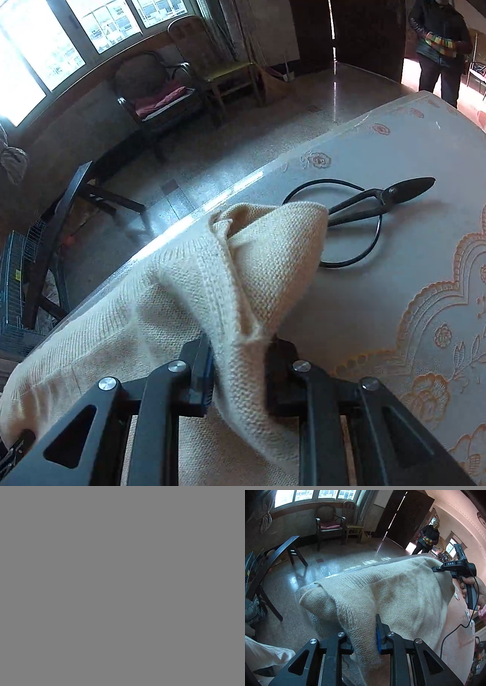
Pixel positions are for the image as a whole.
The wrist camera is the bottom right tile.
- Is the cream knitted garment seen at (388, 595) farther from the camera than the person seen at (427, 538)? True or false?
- False
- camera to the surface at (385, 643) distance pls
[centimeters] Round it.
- The surface at (385, 643) sits about 7 cm away.
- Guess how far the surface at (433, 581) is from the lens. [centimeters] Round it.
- 25 cm or so.
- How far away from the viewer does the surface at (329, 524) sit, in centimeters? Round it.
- I'd estimate 131 cm.
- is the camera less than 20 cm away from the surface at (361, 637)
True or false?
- True
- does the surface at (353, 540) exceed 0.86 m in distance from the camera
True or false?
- True
